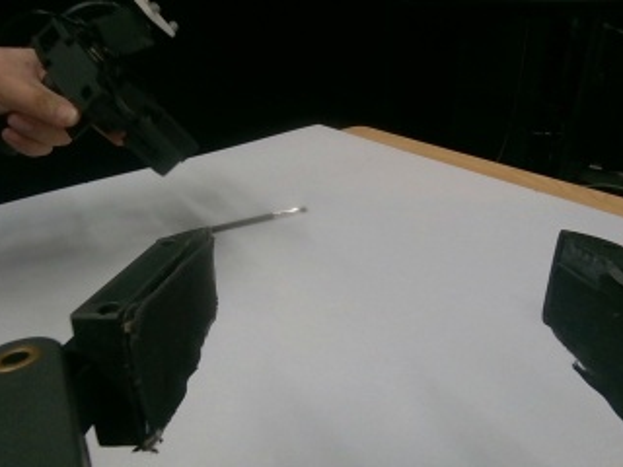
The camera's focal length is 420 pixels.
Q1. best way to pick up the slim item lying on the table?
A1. Grip it gently across its shaft.

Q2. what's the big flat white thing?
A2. It's a white work surface, like a tabletop or a sheet covering one.

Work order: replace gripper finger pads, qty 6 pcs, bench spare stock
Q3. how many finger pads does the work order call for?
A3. 6 pcs

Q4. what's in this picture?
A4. A thin rod with a shiny tip lies on a white surface between dark gripper fingers, while a hand holds a black device at the upper left.

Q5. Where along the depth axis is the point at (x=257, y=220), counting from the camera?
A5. 436 mm

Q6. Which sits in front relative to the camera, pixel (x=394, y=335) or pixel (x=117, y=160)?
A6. Pixel (x=394, y=335)

